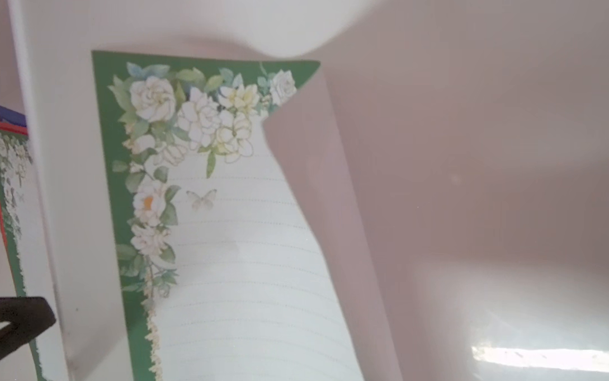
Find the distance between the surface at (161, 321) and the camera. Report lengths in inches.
6.6 inches

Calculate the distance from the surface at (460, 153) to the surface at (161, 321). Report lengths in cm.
13.8 centimetres

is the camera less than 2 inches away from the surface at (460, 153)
no

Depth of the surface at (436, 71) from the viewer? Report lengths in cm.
11.8 centimetres

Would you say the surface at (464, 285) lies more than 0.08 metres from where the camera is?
yes

